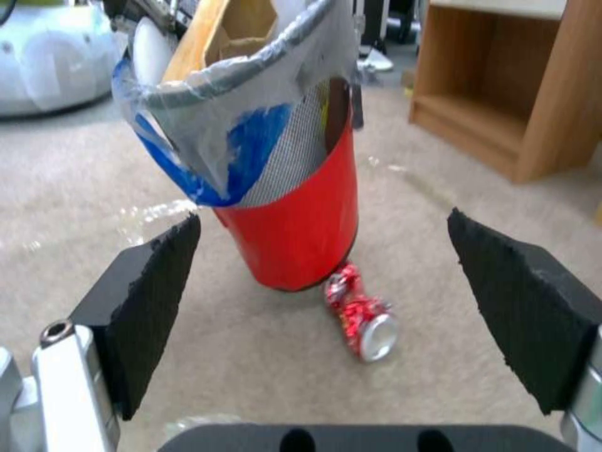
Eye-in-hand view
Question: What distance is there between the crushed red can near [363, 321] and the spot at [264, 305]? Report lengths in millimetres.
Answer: 156

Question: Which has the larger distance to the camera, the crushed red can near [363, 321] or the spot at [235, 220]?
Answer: crushed red can near [363, 321]

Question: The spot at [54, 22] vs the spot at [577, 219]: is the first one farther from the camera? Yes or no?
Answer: yes

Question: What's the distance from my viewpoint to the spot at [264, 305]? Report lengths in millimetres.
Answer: 479

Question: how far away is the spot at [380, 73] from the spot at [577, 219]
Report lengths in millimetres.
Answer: 1063

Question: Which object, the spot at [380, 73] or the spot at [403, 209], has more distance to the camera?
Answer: spot at [380, 73]

